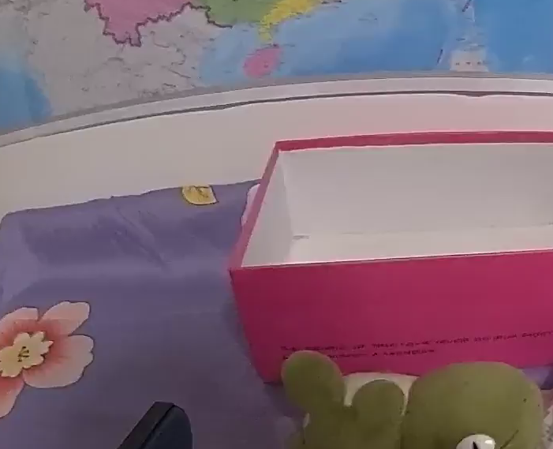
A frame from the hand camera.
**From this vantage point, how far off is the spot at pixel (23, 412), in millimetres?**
It's about 317mm away.

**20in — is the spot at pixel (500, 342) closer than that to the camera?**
Yes.

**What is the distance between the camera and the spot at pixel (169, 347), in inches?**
The camera is 14.4in from the spot at pixel (169, 347).

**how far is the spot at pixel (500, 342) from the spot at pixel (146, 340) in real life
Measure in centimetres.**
About 26.8cm, straight-line.

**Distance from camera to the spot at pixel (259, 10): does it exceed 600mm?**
No.

